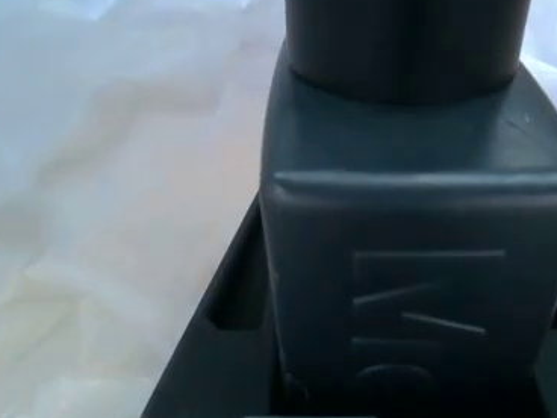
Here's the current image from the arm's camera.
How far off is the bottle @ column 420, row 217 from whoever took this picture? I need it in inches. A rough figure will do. 2
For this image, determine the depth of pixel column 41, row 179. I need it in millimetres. 118
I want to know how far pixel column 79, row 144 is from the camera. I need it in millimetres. 124
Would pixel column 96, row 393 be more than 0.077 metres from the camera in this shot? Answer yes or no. yes
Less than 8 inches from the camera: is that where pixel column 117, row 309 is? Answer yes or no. yes
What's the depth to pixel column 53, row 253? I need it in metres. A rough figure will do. 0.13
